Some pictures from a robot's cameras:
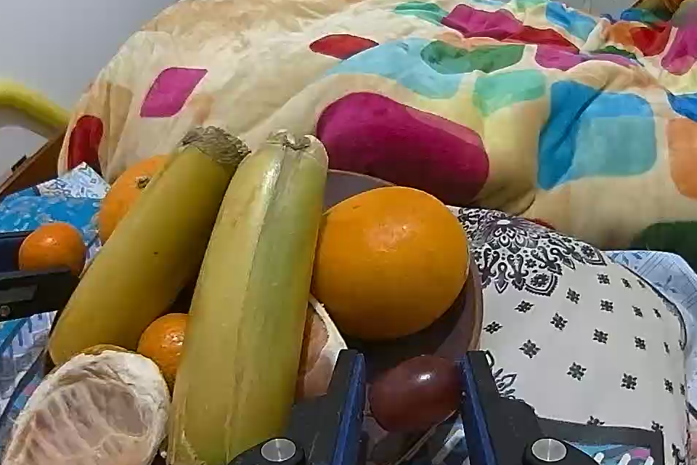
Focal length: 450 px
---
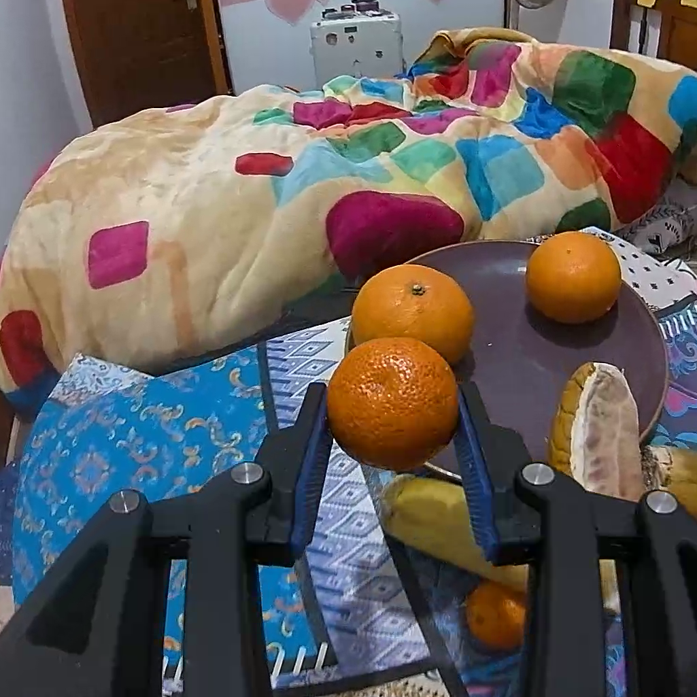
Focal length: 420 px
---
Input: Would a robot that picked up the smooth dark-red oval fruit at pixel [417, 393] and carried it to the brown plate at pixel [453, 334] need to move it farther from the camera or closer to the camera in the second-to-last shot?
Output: farther
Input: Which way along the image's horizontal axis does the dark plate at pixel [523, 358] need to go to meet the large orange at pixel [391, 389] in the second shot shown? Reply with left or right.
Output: left
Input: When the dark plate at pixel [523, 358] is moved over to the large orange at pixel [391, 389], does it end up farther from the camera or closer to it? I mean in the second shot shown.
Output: closer
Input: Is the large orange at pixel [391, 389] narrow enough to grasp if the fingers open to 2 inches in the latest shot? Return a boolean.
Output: true
